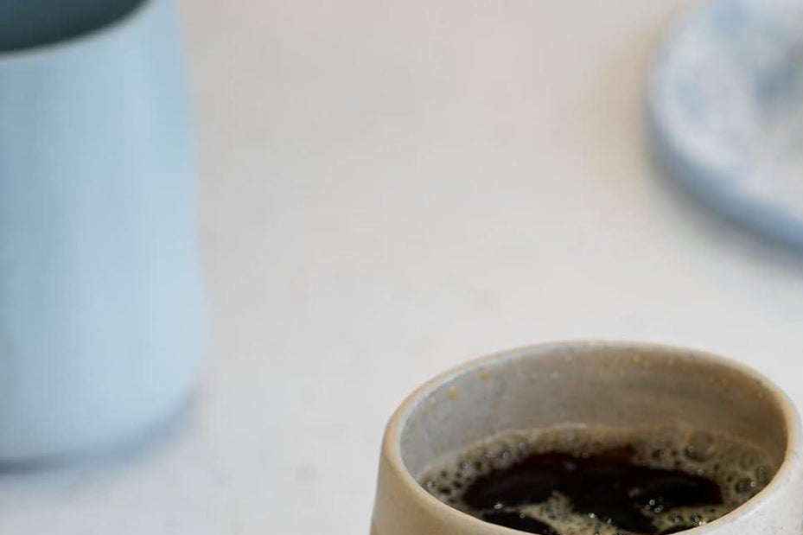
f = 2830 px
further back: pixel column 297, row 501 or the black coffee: pixel column 297, row 501
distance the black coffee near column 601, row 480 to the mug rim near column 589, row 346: 27mm
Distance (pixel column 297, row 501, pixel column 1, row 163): 110mm
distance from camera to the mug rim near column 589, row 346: 544mm
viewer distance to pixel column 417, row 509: 492mm
